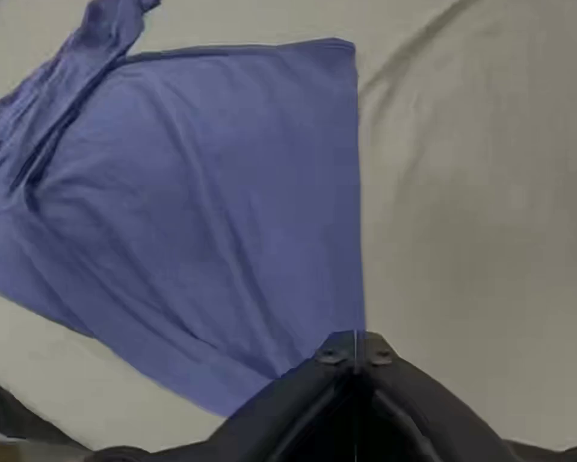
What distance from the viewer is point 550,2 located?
388mm

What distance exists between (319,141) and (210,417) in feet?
0.792

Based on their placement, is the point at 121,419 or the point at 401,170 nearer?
the point at 121,419

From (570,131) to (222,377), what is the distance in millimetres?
405

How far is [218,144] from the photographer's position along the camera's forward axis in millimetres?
314

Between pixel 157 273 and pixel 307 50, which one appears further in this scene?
pixel 307 50

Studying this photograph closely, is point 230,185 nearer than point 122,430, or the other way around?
point 122,430

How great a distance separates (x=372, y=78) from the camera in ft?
1.083

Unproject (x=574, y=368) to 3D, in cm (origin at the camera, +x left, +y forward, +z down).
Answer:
(-20.4, 18.2, 11.4)

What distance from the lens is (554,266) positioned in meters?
0.217

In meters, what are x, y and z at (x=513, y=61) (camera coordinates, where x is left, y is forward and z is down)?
(-0.276, 0.323, -0.208)

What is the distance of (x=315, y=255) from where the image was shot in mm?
255

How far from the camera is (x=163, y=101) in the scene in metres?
0.353

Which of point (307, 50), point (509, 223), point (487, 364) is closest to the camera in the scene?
point (487, 364)

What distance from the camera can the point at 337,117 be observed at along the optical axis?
0.309 meters

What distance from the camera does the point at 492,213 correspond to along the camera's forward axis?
247 millimetres

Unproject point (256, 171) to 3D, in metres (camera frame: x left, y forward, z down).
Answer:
(0.029, 0.295, -0.051)

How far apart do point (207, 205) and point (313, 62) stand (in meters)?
0.200

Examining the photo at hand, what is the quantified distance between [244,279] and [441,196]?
170mm

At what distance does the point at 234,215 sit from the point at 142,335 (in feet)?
0.397

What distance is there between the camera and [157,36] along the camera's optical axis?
42.8cm

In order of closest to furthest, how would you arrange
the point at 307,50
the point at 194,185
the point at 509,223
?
the point at 509,223 → the point at 194,185 → the point at 307,50

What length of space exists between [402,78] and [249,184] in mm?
199
